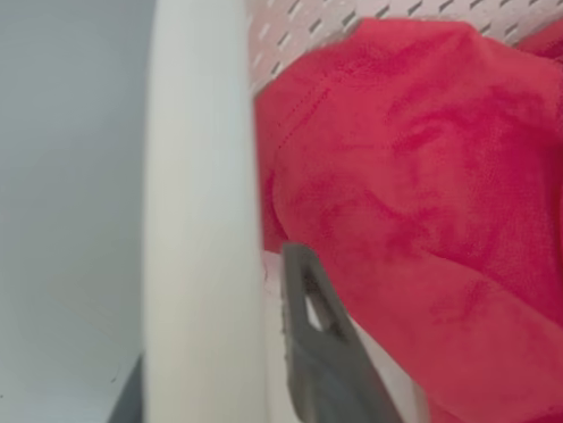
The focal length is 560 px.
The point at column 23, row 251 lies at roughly 0.239 m from the camera.
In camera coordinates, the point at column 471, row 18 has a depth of 0.204 m.
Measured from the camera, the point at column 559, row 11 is 0.209 m away.
